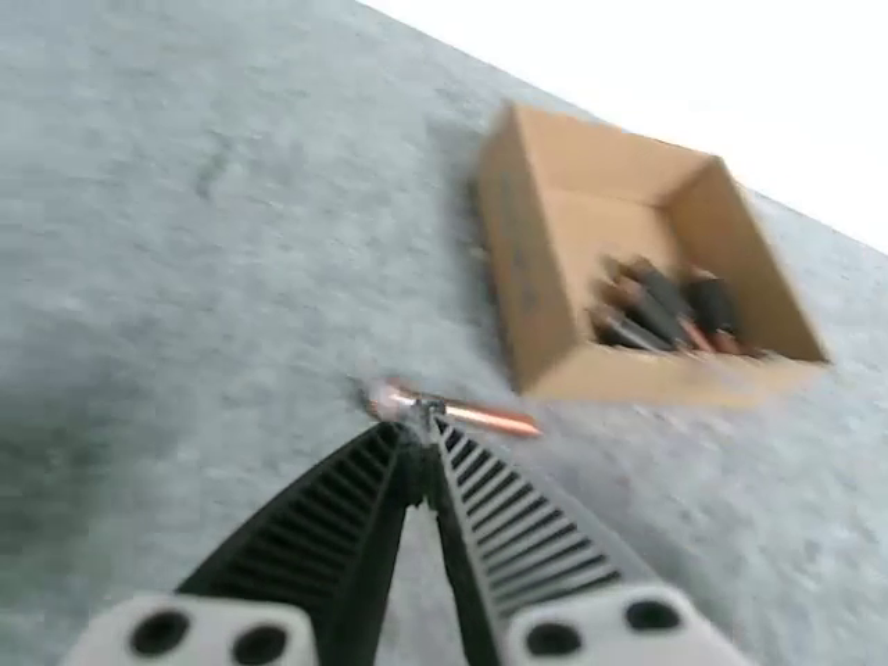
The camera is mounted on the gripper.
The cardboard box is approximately 0.159m in width.
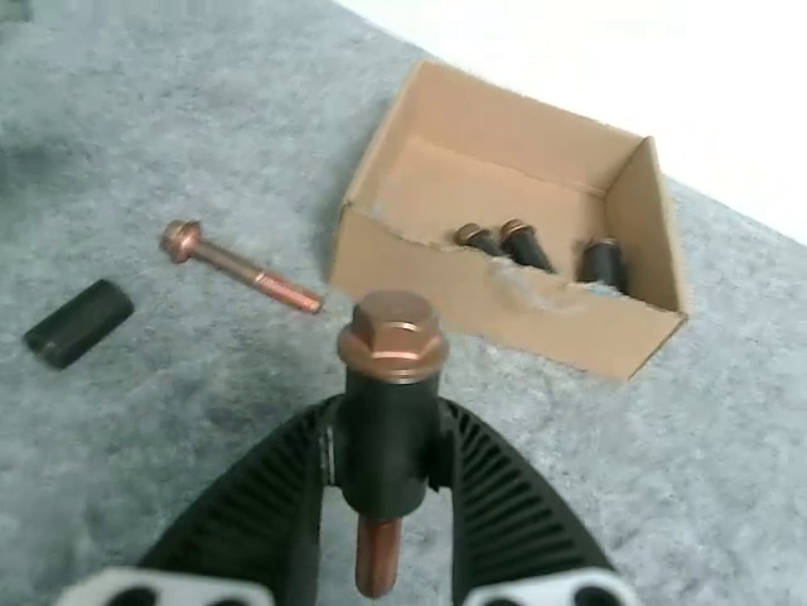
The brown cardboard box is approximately 0.150m in width.
